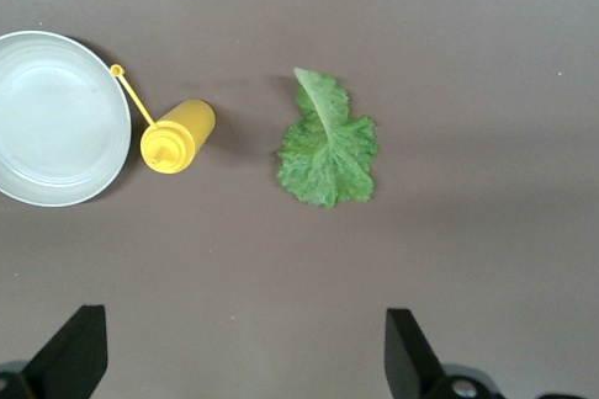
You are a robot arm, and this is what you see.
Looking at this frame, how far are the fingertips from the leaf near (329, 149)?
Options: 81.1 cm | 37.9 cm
37.9 cm
